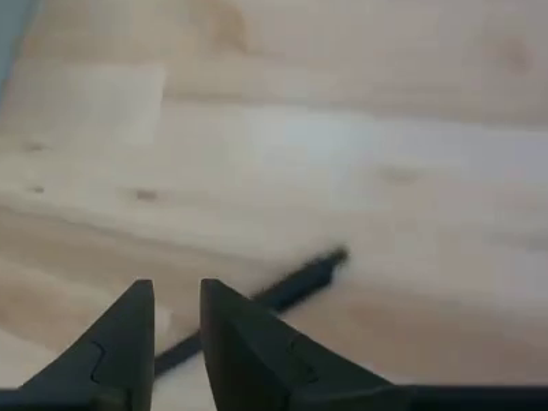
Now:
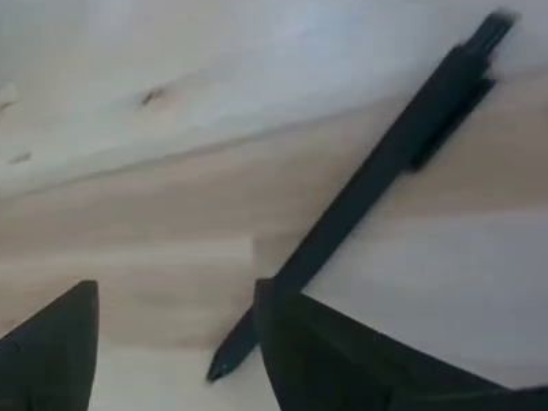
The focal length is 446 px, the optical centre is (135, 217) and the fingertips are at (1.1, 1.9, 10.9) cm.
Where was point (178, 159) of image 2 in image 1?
[145, 241]
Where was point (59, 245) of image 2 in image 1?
[35, 260]
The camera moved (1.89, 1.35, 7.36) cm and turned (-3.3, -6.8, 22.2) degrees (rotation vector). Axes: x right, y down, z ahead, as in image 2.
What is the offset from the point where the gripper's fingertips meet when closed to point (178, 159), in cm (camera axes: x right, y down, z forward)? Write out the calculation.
In image 1: (145, 241)
Lens distortion: small
Without the rotation = (145, 241) rotated by (3.3, 6.8, -22.2) degrees = (201, 200)
Disparity in y = 200 - 159 = 41 px
Pixels from centre = 200 - 217 = -17 px
Depth = (focal length × move down - pixels from centre × move ahead) / disparity = (446 × 1.35 - (-17) × 7.36) / 41 = (602.1 - (-125.12)) / 41 = 727.22 / 41 = 17.7 cm
Right of the camera = (x - centre x) × depth / focal length = (178 - 135) × 17.7 / 446 = 1.7 cm
Down from the camera = (y - centre y) × depth / focal length = (159 - 217) × 17.7 / 446 = -2.3 cm
Offset = (right, down, depth) - fingertips = (1.7, -2.3, 17.7) - (1.1, 1.9, 10.9) = (0.6, -4.2, 6.8) cm
Would the fingertips close on that exact spot? no
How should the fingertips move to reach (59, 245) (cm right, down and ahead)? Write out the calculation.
In image 1: (35, 260)
Lens distortion: small
Without the rotation = (35, 260) rotated by (3.3, 6.8, -22.2) degrees = (107, 258)
Disparity in x = 107 - 59 = 48 px
Pixels from centre = 107 - 135 = -28 px
Depth = (focal length × move right - pixels from centre × move ahead) / disparity = (446 × 1.89 - (-28) × 7.36) / 48 = (842.94 - (-206.08)) / 48 = 1049.02 / 48 = 21.9 cm
Right of the camera = (x - centre x) × depth / focal length = (59 - 135) × 21.9 / 446 = -3.7 cm
Down from the camera = (y - centre y) × depth / focal length = (245 - 217) × 21.9 / 446 = 1.4 cm
Offset = (right, down, depth) - fingertips = (-3.7, 1.4, 21.9) - (1.1, 1.9, 10.9) = (-4.8, -0.5, 11.0) cm
Would the fingertips close on that exact spot? no
